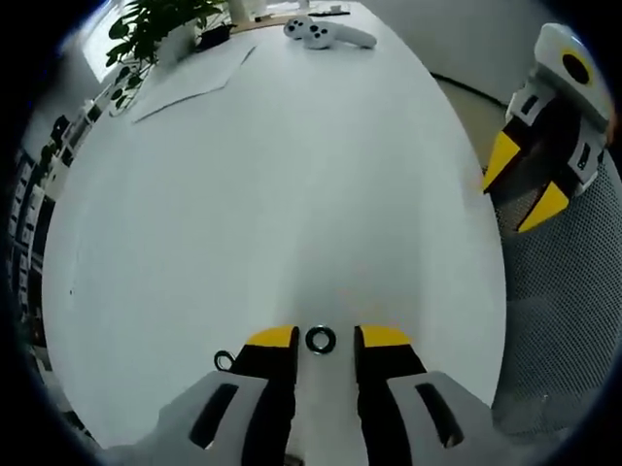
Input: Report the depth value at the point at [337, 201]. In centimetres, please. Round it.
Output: 15 centimetres
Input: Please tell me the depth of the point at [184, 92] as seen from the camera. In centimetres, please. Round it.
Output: 23 centimetres
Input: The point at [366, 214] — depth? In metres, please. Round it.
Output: 0.15 metres
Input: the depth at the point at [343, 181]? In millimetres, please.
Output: 157 millimetres
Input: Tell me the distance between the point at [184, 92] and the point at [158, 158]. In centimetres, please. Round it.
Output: 17 centimetres
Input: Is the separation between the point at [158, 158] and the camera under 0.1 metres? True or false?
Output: false
